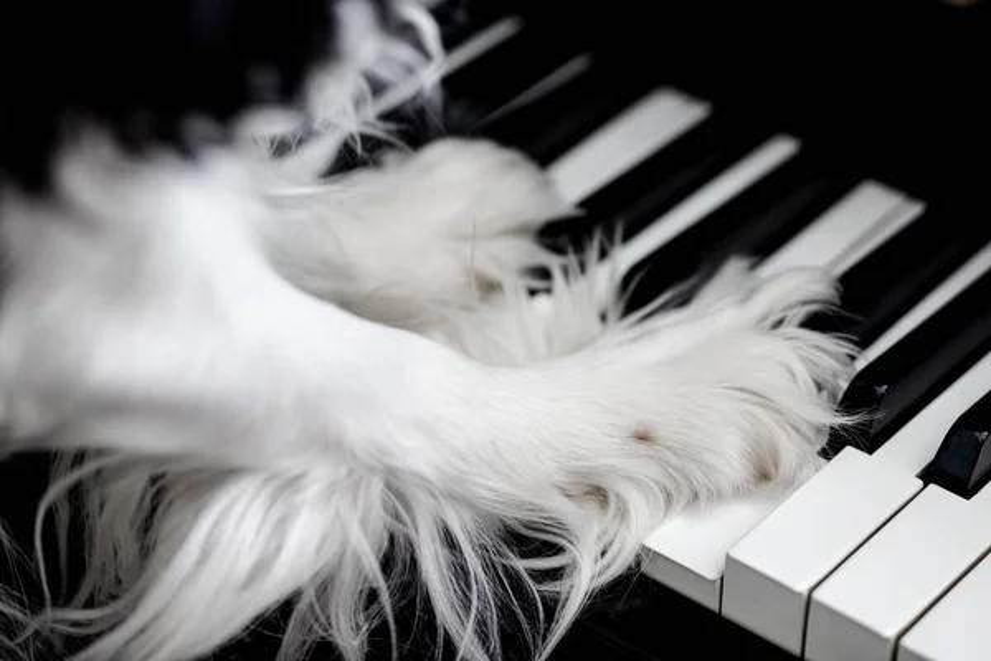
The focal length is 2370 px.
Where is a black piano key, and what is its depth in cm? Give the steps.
Position in the image: (656, 184)
Opposite edges: (549, 247), (768, 131)
Span in pixels = √((768 - 549)² + (247 - 131)²) = 248 px
Actual span ≈ 6.5 cm
Distance from the camera = focal length · actual span / span in pixels = 2370 · 6.5 / 248 = 62.1 cm
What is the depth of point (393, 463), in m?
0.52
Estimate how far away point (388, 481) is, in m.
0.53
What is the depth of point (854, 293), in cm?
57.1
